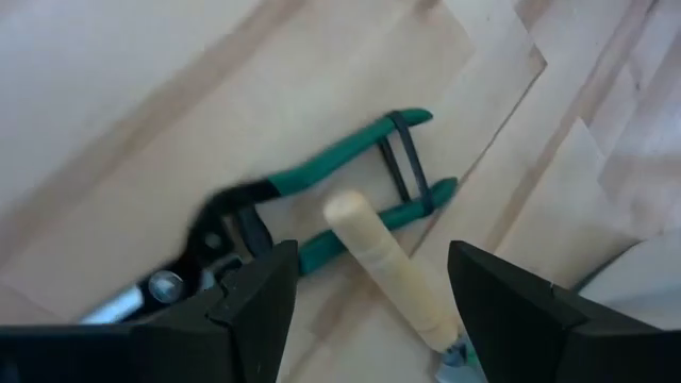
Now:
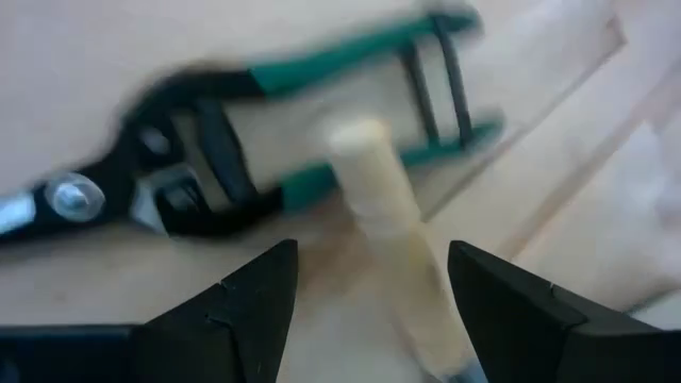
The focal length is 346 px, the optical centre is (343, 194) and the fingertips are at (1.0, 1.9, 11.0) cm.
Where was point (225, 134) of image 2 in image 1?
[258, 227]
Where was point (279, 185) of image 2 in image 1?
[298, 254]
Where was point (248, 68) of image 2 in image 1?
[266, 178]
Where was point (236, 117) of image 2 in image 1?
[264, 214]
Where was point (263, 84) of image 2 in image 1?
[278, 187]
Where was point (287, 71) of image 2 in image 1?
[293, 175]
